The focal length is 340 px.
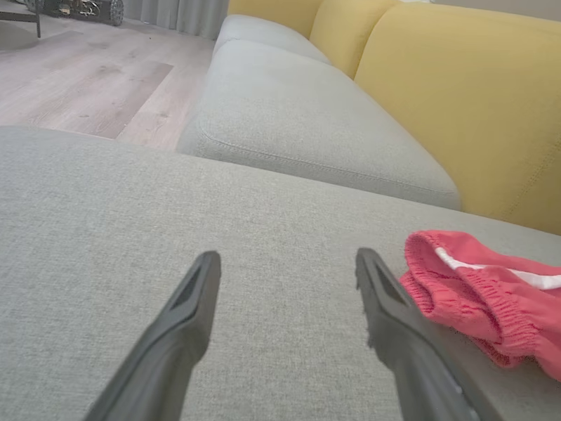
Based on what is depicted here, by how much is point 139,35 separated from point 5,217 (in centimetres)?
294.0

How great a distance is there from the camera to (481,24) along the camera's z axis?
83.9 cm

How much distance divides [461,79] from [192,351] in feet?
3.112

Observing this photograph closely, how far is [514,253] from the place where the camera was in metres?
0.393

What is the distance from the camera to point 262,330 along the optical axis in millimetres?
214

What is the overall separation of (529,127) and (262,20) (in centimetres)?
221.5

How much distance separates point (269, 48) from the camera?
132.2 cm

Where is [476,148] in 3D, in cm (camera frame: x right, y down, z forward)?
(42.0, -13.3, 73.2)

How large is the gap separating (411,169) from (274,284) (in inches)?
20.00

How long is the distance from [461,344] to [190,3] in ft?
12.245

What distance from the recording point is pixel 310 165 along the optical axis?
0.600 meters

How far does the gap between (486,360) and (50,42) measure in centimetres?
246.0

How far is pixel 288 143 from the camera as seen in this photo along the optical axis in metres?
0.608

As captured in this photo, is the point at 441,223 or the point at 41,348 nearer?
the point at 41,348

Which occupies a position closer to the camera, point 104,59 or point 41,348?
point 41,348

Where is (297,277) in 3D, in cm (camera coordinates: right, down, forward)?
(1.3, 5.2, 26.3)

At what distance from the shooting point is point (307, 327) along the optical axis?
0.225 m

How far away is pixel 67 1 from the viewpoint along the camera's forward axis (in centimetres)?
254.8

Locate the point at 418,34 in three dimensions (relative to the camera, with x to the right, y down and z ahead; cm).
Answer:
(43.0, -55.0, 108.4)

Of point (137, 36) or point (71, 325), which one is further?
point (137, 36)

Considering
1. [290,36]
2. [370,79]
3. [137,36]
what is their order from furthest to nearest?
[137,36] → [290,36] → [370,79]

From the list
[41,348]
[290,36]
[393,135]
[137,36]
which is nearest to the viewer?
[41,348]

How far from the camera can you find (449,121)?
0.833 metres
